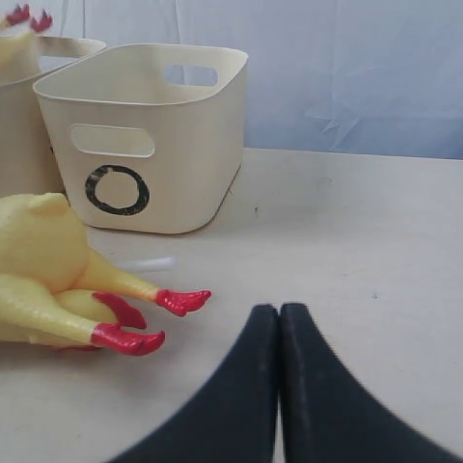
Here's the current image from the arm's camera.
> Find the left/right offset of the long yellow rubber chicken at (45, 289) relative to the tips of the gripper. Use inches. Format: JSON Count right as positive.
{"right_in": -6.0}
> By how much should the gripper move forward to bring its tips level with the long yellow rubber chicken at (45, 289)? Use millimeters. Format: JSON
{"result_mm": 179}
